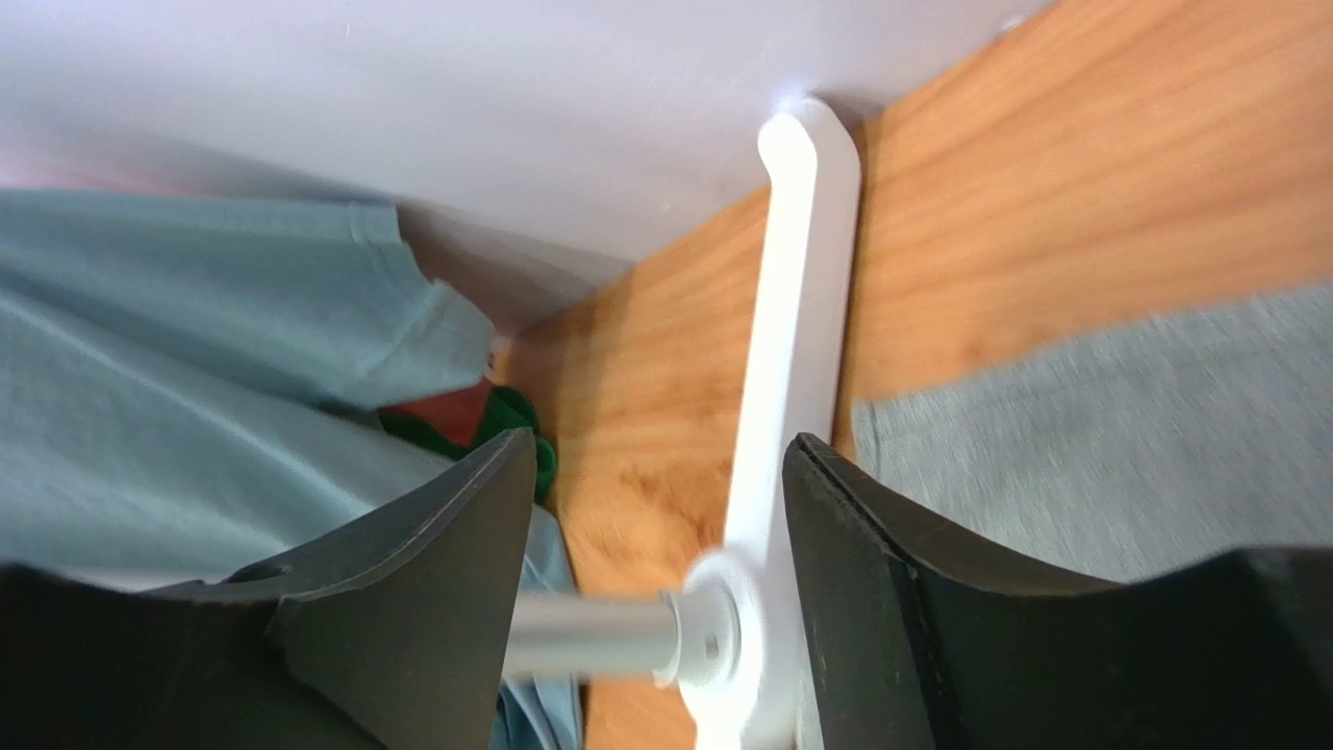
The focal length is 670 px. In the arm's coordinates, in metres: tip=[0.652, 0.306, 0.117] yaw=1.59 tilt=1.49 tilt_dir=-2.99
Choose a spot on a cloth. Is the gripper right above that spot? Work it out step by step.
Cloth: pixel (1122, 454)
Spot straight below the gripper: (915, 509)
Error right in the image ≈ 0.055 m
Error up in the image ≈ -0.004 m
Image right, in the arm's axes = (cos(yaw), sin(yaw)) = (cos(1.59), sin(1.59)) = (-0.019, 1.000)
Image up, in the arm's axes = (-sin(yaw), cos(yaw)) = (-1.000, -0.019)
Move = error right × image right + error up × image up = 0.055 × (-0.019, 1.000) + (-0.004) × (-1.000, -0.019) = (0.003, 0.055) m
Goal = tip + move = (0.652, 0.306) + (0.003, 0.055) = (0.655, 0.361) m
Distance to move = √(0.003² + 0.055²) = 0.055 m
Lined up (within 0.02 m)? 0.055 ≥ 0.02, so no
